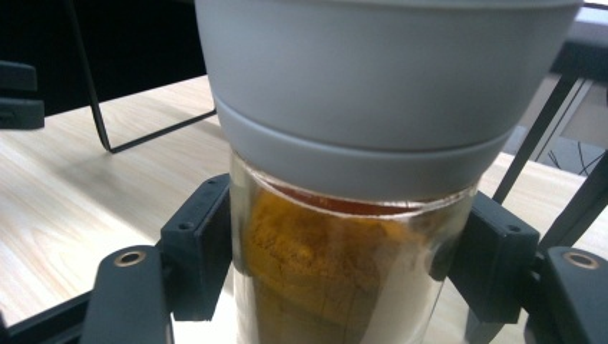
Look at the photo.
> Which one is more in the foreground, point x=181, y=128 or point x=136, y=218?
Point x=136, y=218
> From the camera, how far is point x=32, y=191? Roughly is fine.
Approx. 35 centimeters
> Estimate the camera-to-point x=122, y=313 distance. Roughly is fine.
Approx. 5 centimeters
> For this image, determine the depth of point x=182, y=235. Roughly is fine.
Approx. 7 centimeters
